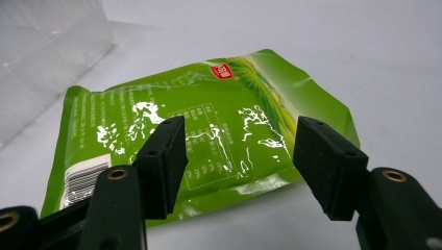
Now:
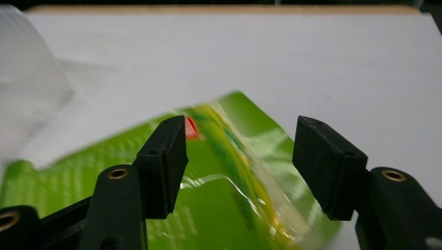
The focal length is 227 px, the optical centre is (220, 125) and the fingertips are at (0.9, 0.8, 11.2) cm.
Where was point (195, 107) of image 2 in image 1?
[228, 58]
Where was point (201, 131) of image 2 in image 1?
[235, 74]
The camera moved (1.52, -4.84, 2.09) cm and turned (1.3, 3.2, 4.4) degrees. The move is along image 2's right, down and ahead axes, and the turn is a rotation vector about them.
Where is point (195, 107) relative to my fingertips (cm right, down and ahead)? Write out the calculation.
Match in image 1: (228, 58)
Lens distortion: small
Without the rotation = (228, 58) rotated by (-1.3, -3.2, -4.4) degrees = (210, 64)
Shift in y = 64 - 107 = -43 px
Pixels from centre = 64 - 125 = -61 px
Depth = (focal length * move down - pixels from centre * move ahead) / shift = (227 * (-4.84) - (-61) * 2.09) / (-43) = (-1098.68 - (-127.49)) / (-43) = -971.19 / (-43) = 22.6 cm
Right of the camera = (x - centre x) * depth / focal length = (195 - 220) * 22.6 / 227 = -2.5 cm
Down from the camera = (y - centre y) * depth / focal length = (107 - 125) * 22.6 / 227 = -1.8 cm
Offset = (right, down, depth) - fingertips = (-2.5, -1.8, 22.6) - (0.9, 0.8, 11.2) = (-3.4, -2.6, 11.4) cm
Would closing now pinch that exact spot? no
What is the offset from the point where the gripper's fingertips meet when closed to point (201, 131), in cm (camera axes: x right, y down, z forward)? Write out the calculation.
Match in image 1: (235, 74)
Lens distortion: small
Without the rotation = (235, 74) rotated by (-1.3, -3.2, -4.4) degrees = (219, 79)
Shift in y = 79 - 131 = -52 px
Pixels from centre = 79 - 125 = -46 px
Depth = (focal length * move down - pixels from centre * move ahead) / shift = (227 * (-4.84) - (-46) * 2.09) / (-52) = (-1098.68 - (-96.14)) / (-52) = -1002.54 / (-52) = 19.3 cm
Right of the camera = (x - centre x) * depth / focal length = (201 - 220) * 19.3 / 227 = -1.6 cm
Down from the camera = (y - centre y) * depth / focal length = (131 - 125) * 19.3 / 227 = 0.5 cm
Offset = (right, down, depth) - fingertips = (-1.6, 0.5, 19.3) - (0.9, 0.8, 11.2) = (-2.5, -0.3, 8.1) cm
Would closing now pinch that exact spot? no
